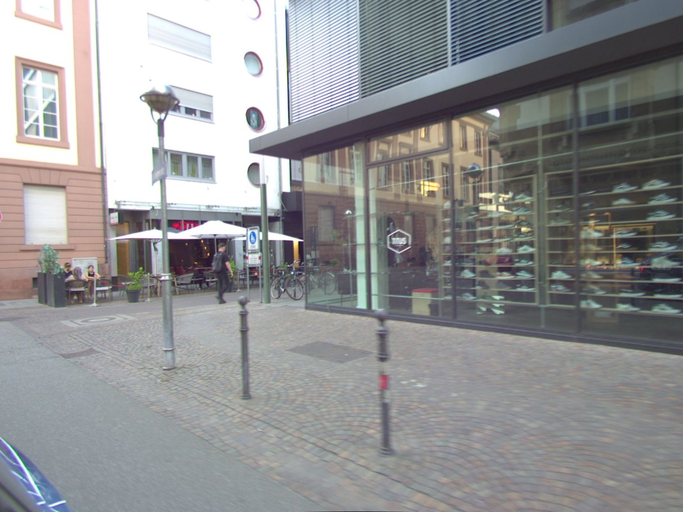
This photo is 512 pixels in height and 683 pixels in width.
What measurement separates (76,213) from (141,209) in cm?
244

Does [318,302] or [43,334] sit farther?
[318,302]

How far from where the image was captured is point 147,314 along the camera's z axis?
1101cm

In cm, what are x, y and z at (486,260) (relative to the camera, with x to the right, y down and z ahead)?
(289, 9, 835)

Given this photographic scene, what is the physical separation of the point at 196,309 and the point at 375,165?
6.35m

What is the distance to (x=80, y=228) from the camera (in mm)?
17011

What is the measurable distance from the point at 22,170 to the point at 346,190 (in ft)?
54.6

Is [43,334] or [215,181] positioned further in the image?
[215,181]

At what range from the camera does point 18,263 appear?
51.5 ft

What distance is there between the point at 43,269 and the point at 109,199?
11.4 feet

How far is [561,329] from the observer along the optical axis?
6067mm

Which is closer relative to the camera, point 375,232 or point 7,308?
point 375,232

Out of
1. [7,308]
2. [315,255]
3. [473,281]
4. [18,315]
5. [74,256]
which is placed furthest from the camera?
[315,255]

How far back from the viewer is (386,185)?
9515 mm

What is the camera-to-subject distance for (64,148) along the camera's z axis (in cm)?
1670

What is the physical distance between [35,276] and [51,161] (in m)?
4.20

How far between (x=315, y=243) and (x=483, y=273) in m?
17.5

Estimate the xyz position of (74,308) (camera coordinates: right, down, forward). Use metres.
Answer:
(-8.21, 1.58, 13.52)

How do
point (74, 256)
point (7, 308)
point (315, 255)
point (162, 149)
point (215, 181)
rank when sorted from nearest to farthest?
point (162, 149)
point (7, 308)
point (74, 256)
point (215, 181)
point (315, 255)

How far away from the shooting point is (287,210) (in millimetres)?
22699

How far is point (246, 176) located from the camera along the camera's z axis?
72.7ft

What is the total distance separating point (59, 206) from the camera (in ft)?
55.0

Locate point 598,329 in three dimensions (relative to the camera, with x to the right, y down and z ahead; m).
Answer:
(3.90, 1.08, 6.30)
